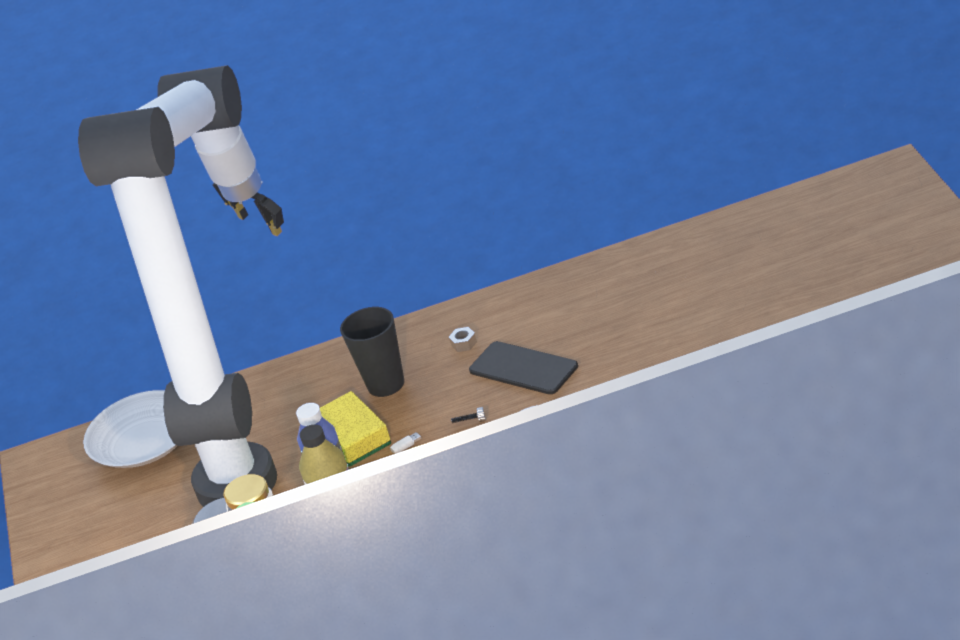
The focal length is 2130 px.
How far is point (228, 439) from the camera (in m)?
2.769
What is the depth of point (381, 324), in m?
2.938
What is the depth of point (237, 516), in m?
2.246
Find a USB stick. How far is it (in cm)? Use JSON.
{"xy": [405, 443], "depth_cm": 283.7}
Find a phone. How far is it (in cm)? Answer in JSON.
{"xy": [523, 367], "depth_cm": 291.3}
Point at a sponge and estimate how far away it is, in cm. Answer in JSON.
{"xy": [356, 427], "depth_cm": 284.6}
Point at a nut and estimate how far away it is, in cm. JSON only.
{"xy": [462, 339], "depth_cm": 297.9}
